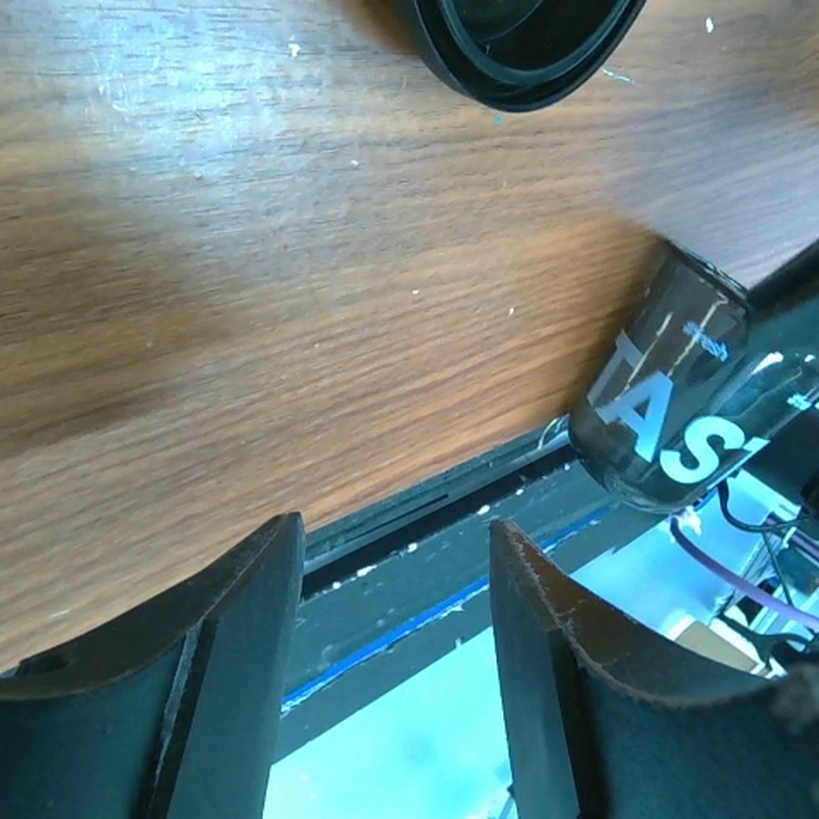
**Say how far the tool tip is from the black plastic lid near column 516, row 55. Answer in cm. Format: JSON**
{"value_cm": 11.1}

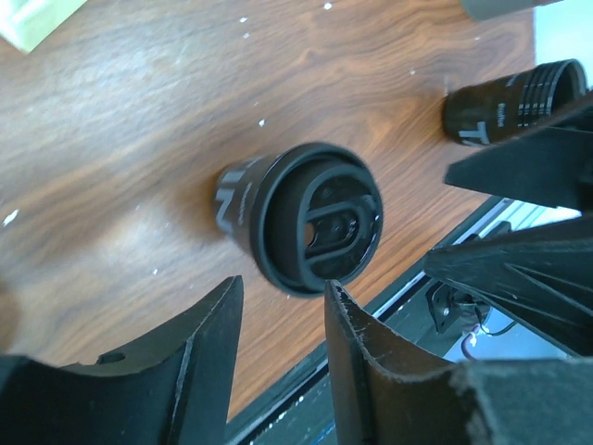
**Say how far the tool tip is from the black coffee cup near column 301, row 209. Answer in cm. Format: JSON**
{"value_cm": 4.3}

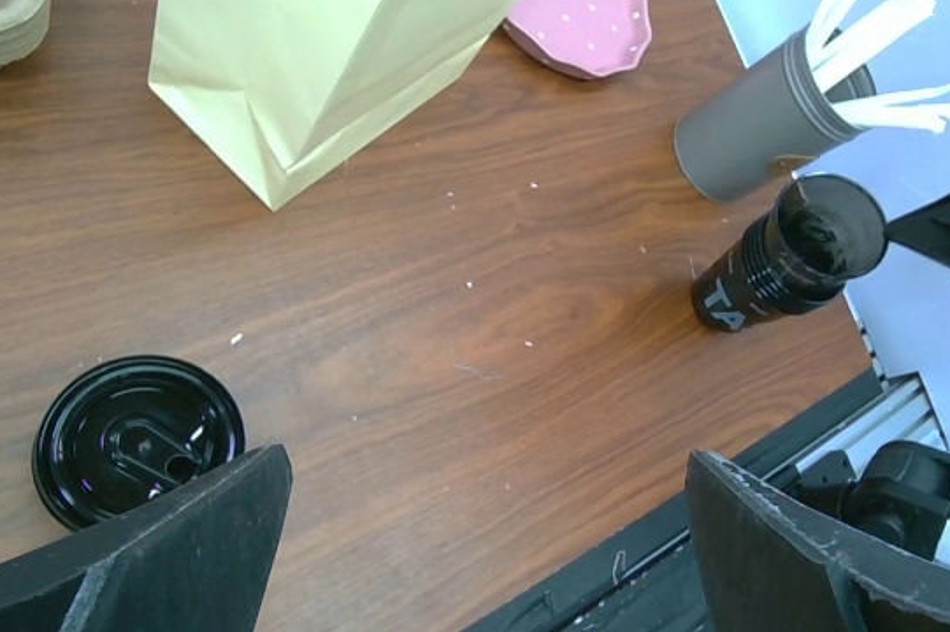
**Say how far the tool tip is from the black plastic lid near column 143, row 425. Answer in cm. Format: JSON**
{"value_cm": 26.6}

